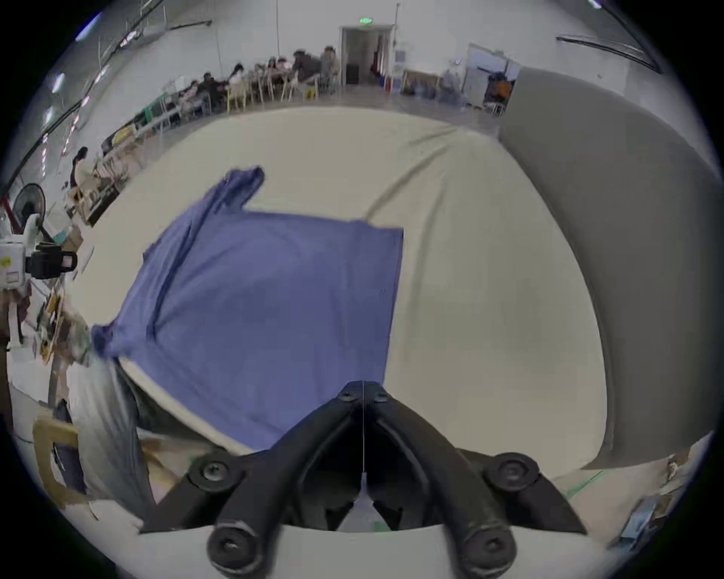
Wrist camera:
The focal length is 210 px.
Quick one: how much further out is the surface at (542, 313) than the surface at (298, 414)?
0.076m
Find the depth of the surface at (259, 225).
0.377m
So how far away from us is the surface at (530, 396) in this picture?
0.230m
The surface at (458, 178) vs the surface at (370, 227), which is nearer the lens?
The surface at (370, 227)
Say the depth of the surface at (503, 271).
0.348m
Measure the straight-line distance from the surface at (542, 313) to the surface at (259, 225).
0.563m
